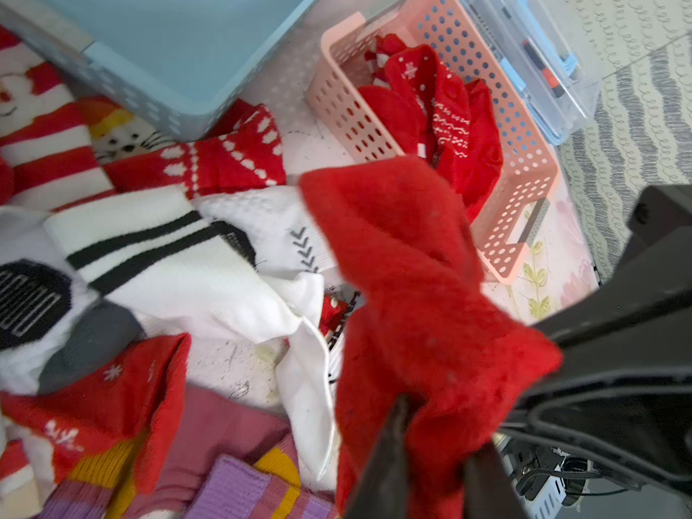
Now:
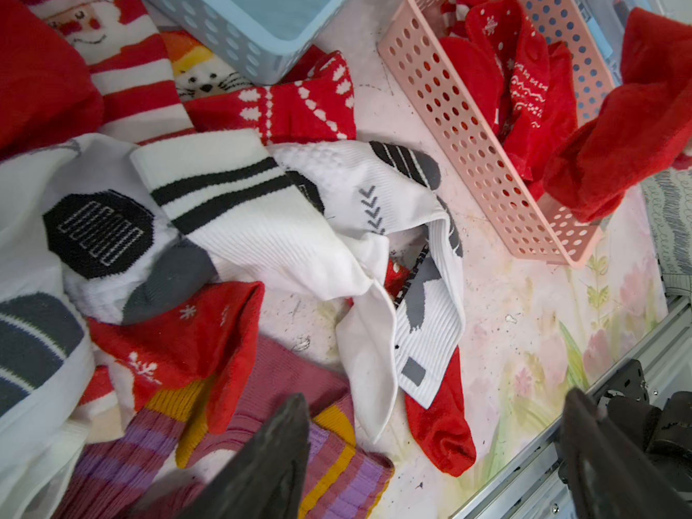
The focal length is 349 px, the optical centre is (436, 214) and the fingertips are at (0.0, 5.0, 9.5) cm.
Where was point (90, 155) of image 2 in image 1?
out of view
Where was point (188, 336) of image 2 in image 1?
[113, 397]
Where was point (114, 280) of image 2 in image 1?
[28, 349]
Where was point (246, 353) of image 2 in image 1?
[170, 406]
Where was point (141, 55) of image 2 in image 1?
[55, 123]
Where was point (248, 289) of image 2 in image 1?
[175, 342]
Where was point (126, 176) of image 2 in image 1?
[39, 244]
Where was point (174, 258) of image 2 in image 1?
[95, 320]
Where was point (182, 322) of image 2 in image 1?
[106, 384]
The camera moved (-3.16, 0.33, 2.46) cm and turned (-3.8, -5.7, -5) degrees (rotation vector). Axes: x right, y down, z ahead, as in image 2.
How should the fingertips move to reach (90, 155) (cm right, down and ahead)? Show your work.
Match in image 1: out of view, so can't triangulate
Estimated depth ≈ 18.1 cm
Right of the camera ≈ -18.0 cm
Down from the camera ≈ -2.8 cm
From the fingertips = (right, down, depth) - fingertips = (-18.0, -2.8, 18.1) - (0.0, 5.0, 9.5) = (-18.0, -7.8, 8.6) cm
Between the fingers? no
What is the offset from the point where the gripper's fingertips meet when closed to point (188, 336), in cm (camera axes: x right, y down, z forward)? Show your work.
Match in image 1: (113, 397)
Lens distortion: small
Without the rotation = (113, 397) rotated by (3.8, 5.7, 5) degrees = (168, 331)
Shift in x = 168 - 188 = -20 px
Pixels from centre = 168 - 436 = -268 px
Depth = (focal length · move right - pixels from centre · move ahead) / shift = (349 · (-3.16) - (-268) · 2.46) / (-20) = (-1102.84 - (-659.28)) / (-20) = -443.56 / (-20) = 22.2 cm
Right of the camera ≈ -15.8 cm
Down from the camera ≈ 7.3 cm
From the fingertips = (right, down, depth) - fingertips = (-15.8, 7.3, 22.2) - (0.0, 5.0, 9.5) = (-15.8, 2.3, 12.7) cm
Between the fingers? no
